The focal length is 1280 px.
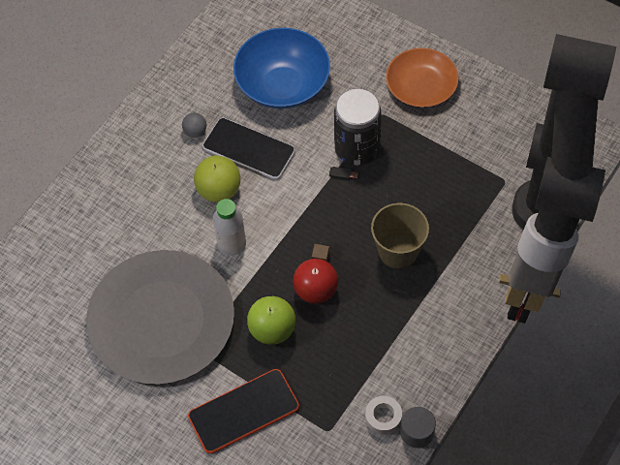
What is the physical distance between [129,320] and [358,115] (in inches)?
19.56

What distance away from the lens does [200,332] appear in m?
2.036

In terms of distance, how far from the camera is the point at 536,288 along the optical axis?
5.820ft

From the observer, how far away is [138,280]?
208.0 cm

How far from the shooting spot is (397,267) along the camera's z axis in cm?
208.4

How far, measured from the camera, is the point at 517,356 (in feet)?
8.826

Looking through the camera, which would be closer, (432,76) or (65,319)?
(65,319)

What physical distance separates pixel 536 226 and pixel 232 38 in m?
0.826

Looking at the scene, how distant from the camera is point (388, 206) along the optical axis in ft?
6.739

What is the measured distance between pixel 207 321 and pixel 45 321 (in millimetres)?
263

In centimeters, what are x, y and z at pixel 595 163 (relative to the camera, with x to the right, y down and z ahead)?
(48.5, -11.8, 217.6)

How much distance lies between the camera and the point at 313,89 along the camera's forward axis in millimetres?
2244

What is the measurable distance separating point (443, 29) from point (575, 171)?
1.526 m

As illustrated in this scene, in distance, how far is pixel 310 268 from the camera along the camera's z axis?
2018mm

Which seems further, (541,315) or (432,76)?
(541,315)

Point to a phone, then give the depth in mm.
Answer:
(243, 411), 1965 mm

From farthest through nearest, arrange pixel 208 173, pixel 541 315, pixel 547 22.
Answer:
1. pixel 547 22
2. pixel 541 315
3. pixel 208 173

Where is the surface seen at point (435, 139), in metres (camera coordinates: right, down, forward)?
(0.216, -0.160, 2.207)

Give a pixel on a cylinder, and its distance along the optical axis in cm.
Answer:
[418, 427], 191.2 cm
